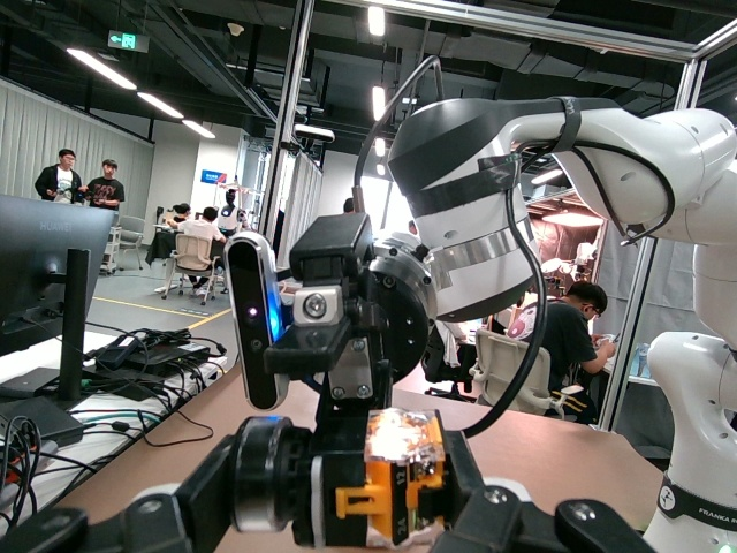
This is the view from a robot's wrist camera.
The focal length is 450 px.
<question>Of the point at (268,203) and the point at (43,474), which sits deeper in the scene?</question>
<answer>When the point at (268,203) and the point at (43,474) are compared by camera distance, the farther is the point at (268,203).</answer>
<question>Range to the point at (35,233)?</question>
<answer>The distance between the camera and the point at (35,233) comes out to 89.6 centimeters.</answer>
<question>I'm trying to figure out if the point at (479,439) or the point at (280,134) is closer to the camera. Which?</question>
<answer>The nearer to the camera, of the point at (479,439) and the point at (280,134), is the point at (479,439).</answer>
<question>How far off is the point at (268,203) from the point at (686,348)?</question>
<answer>In the real scene, the point at (686,348) and the point at (268,203) are separated by 107.0 centimeters, point to point.</answer>
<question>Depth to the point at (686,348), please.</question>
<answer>From the lens, the point at (686,348) is about 70.9 centimeters away.</answer>
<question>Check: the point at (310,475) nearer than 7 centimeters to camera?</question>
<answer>No</answer>
